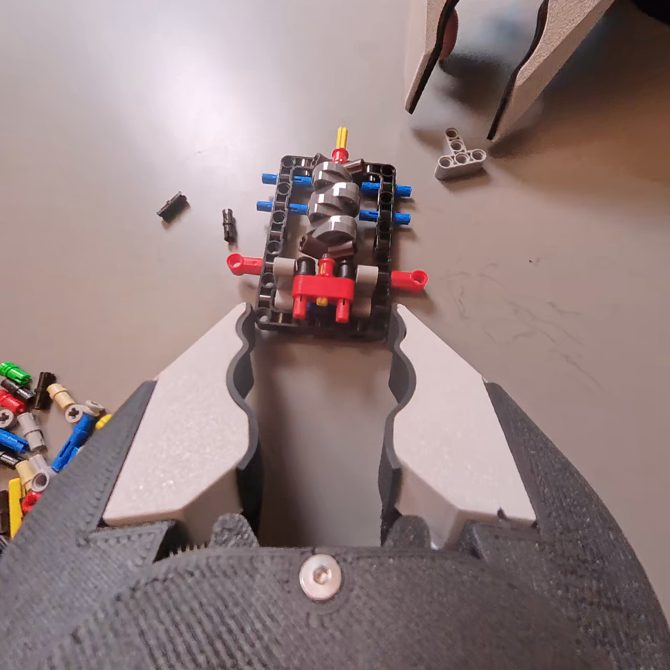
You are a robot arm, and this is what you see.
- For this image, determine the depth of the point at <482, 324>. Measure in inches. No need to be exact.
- I'd estimate 6 in.
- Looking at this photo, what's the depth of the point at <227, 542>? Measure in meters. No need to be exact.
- 0.06 m from the camera.
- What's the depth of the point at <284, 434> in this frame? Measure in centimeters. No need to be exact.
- 14 cm, roughly.
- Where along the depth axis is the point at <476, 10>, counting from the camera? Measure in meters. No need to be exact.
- Around 0.21 m.
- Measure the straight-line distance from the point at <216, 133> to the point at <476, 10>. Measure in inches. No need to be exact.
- About 7 in, straight-line.
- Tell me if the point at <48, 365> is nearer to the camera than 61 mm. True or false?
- false
